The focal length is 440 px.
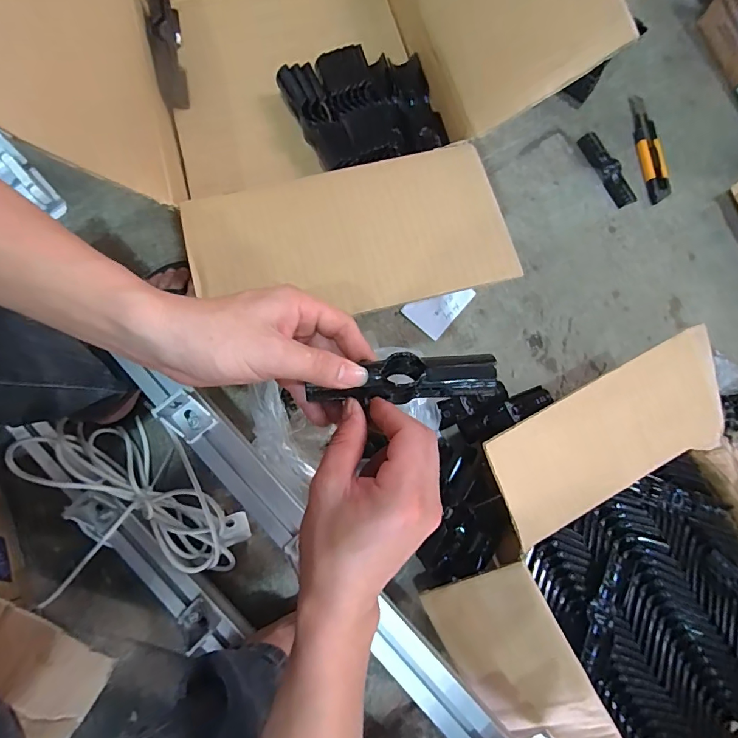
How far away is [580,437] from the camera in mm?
440

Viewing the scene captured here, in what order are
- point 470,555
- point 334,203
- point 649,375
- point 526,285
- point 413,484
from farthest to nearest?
point 526,285 > point 470,555 > point 649,375 > point 334,203 > point 413,484

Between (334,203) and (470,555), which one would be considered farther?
(470,555)

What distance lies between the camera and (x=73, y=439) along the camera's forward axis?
1.823 feet

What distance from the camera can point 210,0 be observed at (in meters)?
0.507

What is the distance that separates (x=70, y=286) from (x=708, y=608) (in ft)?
2.271

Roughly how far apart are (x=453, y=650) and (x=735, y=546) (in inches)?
13.97

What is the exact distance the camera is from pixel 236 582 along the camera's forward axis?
0.552 meters

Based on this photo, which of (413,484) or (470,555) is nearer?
(413,484)

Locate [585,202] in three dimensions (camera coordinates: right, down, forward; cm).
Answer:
(34.6, -26.5, 70.1)

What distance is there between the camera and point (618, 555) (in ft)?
1.692

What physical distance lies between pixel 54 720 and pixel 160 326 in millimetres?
460

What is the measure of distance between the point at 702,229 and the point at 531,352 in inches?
13.90

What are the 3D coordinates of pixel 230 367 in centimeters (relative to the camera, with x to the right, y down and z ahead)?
(-8.0, -0.1, 25.2)

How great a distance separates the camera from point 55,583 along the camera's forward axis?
0.547 metres

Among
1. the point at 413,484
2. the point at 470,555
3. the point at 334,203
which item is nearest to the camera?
the point at 413,484

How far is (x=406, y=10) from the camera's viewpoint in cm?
55.3

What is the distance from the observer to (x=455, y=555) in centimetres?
54.9

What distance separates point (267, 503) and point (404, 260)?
0.275 meters

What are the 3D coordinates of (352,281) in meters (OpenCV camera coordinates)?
(-0.013, -0.071, 0.354)

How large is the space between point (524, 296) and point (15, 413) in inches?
24.54

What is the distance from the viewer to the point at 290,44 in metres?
0.573

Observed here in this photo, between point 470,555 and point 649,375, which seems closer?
point 649,375
